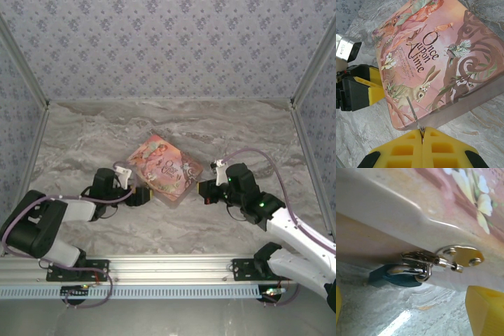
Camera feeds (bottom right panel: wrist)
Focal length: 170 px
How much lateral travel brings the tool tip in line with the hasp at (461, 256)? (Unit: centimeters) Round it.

Right: 2 centimeters.

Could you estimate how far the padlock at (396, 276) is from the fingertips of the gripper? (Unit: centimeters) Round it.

1 centimeter.

